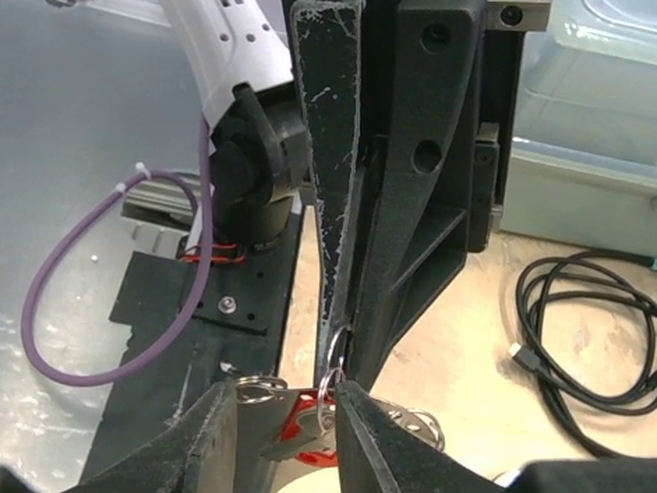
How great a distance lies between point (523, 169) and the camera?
0.513 metres

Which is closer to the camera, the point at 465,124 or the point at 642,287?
the point at 465,124

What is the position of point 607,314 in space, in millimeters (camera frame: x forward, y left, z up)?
(566, -254, -63)

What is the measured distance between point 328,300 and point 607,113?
382mm

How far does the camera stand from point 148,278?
0.463 metres

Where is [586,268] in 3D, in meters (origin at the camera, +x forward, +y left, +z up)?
(0.591, -0.245, -0.022)

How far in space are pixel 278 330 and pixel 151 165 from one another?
0.193 meters

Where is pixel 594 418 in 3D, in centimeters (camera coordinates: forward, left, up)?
(49.2, -21.3, -13.8)

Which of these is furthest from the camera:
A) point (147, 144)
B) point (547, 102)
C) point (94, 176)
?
point (147, 144)

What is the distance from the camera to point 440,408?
1.525ft

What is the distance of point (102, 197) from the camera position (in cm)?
50.0

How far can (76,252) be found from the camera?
46.2 cm

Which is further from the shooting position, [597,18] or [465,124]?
[597,18]

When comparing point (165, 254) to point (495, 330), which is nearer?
point (165, 254)

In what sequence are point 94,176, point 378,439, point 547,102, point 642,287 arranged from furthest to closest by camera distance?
point 642,287, point 94,176, point 547,102, point 378,439

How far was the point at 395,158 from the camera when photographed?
18.1 centimetres

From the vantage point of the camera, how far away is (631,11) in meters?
0.461

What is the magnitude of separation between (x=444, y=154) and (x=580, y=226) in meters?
0.449

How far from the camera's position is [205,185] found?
41.8 centimetres

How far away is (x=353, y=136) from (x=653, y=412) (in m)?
0.450

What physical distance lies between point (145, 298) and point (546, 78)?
1.122 feet

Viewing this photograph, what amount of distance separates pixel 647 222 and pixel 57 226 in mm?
515

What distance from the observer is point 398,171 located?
0.181m
